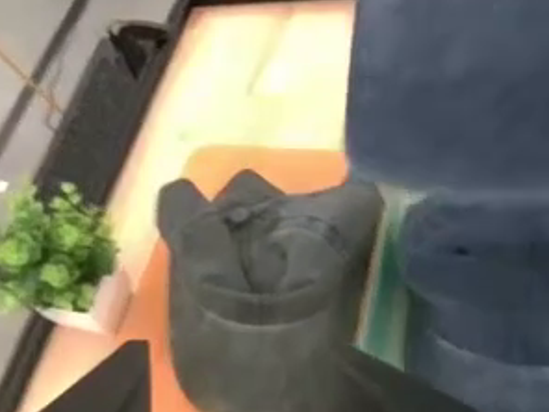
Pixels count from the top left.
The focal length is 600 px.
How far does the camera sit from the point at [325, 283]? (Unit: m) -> roughly 0.460 m
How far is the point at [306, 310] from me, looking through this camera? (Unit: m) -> roughly 0.464 m
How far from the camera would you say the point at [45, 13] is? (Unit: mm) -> roughly 2575 mm
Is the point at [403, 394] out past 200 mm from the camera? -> no
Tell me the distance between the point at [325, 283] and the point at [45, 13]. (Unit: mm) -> roughly 2524 mm
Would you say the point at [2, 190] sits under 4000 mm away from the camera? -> yes
